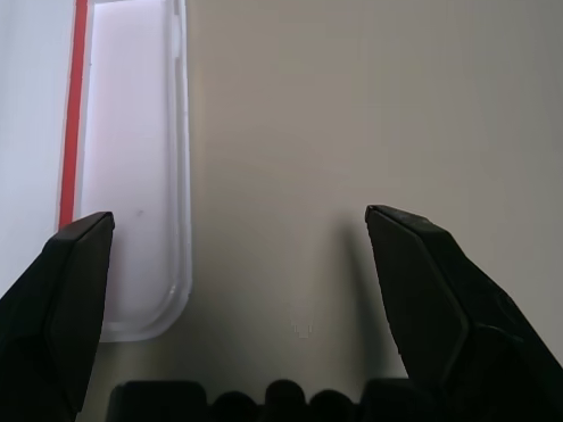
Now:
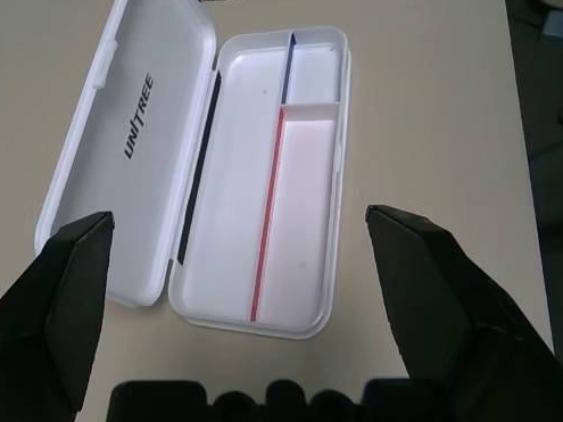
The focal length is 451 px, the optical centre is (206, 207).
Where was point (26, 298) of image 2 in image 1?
on the gripper
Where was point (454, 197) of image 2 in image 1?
[525, 175]
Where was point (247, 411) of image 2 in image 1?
on the gripper
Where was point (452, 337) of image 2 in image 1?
on the gripper
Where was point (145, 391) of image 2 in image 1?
on the gripper
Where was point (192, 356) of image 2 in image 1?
hidden
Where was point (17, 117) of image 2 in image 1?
out of view
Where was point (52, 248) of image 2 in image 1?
on the gripper
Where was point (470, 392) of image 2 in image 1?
on the gripper
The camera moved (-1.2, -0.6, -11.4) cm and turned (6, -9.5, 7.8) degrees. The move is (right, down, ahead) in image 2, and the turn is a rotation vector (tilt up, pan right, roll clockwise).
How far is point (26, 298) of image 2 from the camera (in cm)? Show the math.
Same point in image 1: it moves with the camera, so can't triangulate
Depth by eye ≈ 8.3 cm
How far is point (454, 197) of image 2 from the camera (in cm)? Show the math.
Same point in image 1: (525, 175)
Lens distortion: small
Corrected for the turn = (525, 175) rotated by (-6, 9.5, -7.8) degrees = (644, 166)
Shift in x = 644 - 454 = 190 px
Pixels from centre = 644 - 206 = 438 px
Depth = (focal length · move right - pixels from centre · move ahead) / shift = (451 · (-1.2) - 438 · (-11.4)) / 190 = (-541.2 - (-4993.2)) / 190 = 4452 / 190 = 23.4 cm
